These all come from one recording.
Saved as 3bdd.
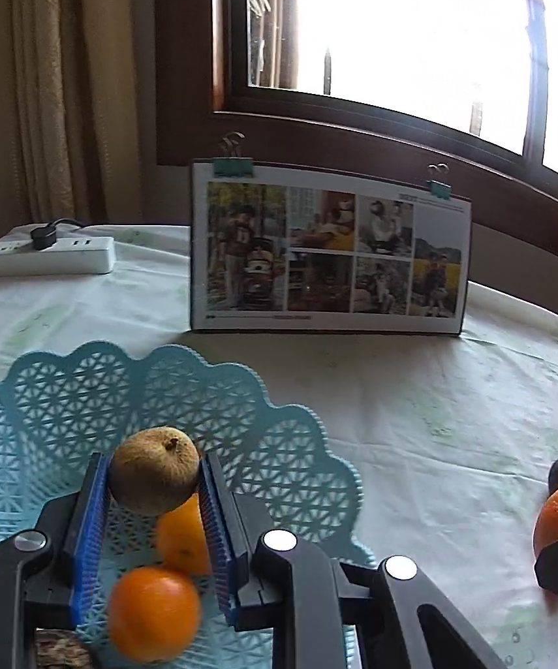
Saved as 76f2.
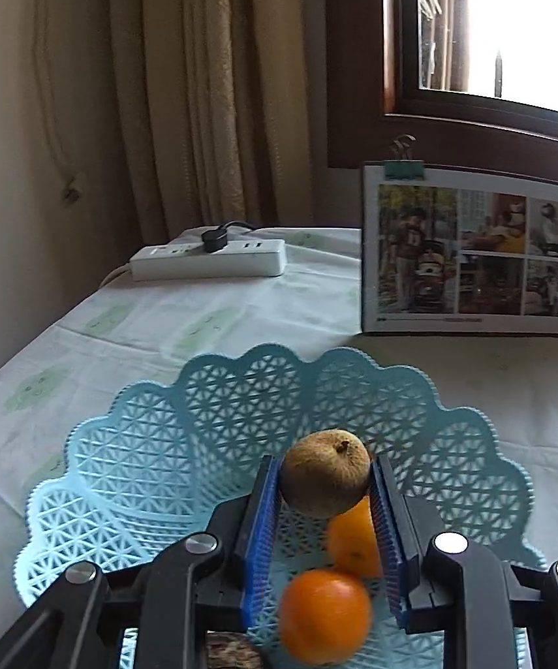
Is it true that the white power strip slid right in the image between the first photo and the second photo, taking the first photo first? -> yes
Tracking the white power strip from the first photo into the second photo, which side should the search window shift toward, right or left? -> right
